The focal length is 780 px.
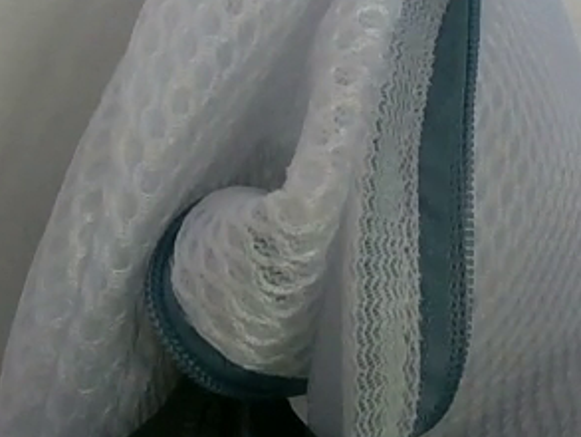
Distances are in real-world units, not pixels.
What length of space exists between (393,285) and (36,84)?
0.059m

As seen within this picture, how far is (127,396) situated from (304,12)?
0.054 m

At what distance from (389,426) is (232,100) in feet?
0.148

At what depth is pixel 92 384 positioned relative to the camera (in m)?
0.096

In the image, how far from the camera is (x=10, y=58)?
10.8 centimetres

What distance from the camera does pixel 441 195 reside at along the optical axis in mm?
97

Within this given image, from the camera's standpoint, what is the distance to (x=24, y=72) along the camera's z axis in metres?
0.110

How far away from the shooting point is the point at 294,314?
9.3cm

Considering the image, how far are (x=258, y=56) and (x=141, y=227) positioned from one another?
26 mm

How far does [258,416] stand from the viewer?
0.105m

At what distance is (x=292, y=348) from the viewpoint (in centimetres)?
9.5

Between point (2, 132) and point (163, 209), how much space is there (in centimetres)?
3.0

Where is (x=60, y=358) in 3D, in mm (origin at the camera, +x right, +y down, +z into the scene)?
(-29, 17, 95)

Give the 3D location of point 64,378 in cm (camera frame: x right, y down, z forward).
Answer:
(-2.8, 2.0, 9.5)

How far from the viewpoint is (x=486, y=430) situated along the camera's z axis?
122 millimetres

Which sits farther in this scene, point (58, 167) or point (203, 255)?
point (58, 167)

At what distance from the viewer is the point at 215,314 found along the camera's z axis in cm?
9.3

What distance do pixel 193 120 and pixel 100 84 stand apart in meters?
0.030

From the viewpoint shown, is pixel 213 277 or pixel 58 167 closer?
pixel 213 277

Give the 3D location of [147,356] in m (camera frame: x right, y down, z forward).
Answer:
(-0.019, 0.018, 0.101)
